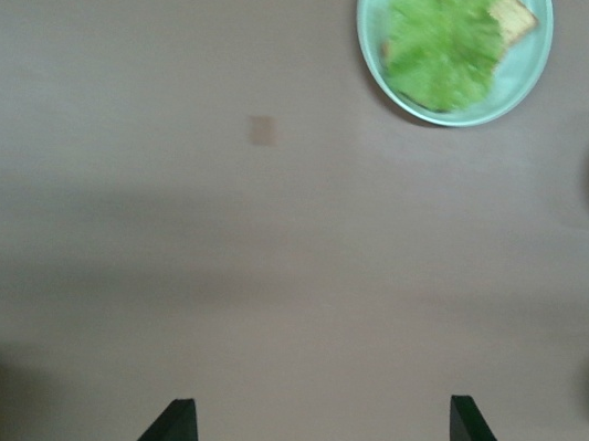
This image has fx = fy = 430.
fingertip plane to the green bowl near (519, 70): 30 cm
jaw alignment to the green bowl near (519, 70): Right: 19 cm, up: 22 cm
